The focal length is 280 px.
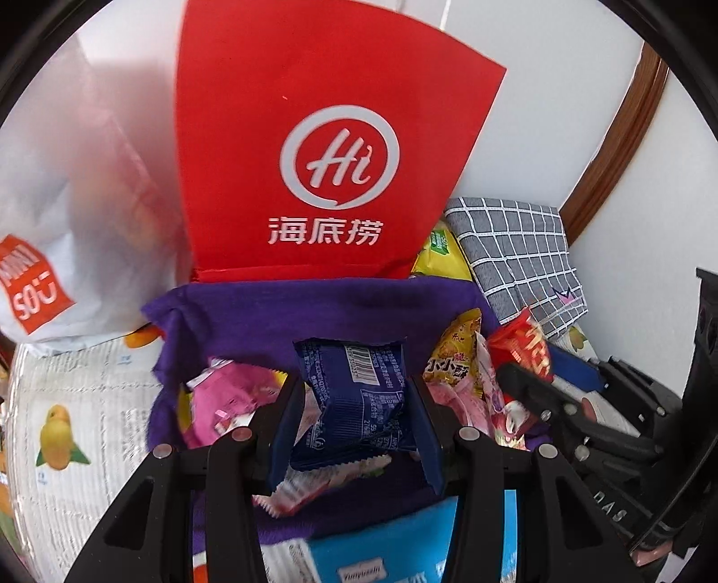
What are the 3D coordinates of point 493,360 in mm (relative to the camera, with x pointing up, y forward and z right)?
(-27, 136, 77)

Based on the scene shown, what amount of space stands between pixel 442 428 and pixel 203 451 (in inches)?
3.06

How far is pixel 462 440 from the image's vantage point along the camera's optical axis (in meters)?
0.07

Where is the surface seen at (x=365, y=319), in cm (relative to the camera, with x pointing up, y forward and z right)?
(-0.9, 28.1, 1.3)

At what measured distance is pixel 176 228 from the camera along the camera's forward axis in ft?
0.70

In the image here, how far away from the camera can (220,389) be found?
14.8 cm

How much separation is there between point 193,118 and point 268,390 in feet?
0.59

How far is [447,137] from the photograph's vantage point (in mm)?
171

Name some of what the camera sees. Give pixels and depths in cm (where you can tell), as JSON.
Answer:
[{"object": "dark blue snack packet", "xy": [354, 395], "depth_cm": 10.3}, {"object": "purple cloth", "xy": [314, 309], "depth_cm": 26.6}, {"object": "white Hi logo", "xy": [332, 179], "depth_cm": 18.1}, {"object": "fruit-print cover", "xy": [67, 403]}, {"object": "white Miniso plastic bag", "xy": [59, 201]}]

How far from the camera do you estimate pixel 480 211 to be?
34.3 cm

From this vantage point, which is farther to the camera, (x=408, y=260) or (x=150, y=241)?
(x=408, y=260)

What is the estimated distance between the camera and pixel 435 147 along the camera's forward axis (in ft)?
0.58

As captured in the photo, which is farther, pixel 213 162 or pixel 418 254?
pixel 418 254

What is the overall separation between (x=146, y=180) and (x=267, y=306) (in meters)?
0.17

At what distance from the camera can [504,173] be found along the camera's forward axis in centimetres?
35.2

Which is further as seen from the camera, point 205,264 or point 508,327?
point 205,264

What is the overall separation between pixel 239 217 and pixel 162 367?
0.417ft

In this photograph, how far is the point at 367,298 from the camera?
28.0 cm
